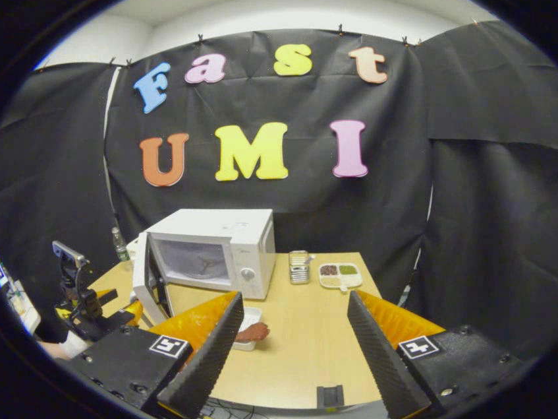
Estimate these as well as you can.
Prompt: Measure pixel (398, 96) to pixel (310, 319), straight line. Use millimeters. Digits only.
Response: 1139

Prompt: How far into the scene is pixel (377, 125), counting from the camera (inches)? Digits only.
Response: 32.4

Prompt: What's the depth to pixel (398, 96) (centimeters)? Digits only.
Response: 76.6

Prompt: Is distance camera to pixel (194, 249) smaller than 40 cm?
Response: no

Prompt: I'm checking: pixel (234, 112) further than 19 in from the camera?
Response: yes

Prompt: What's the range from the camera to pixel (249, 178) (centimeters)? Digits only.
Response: 101.0

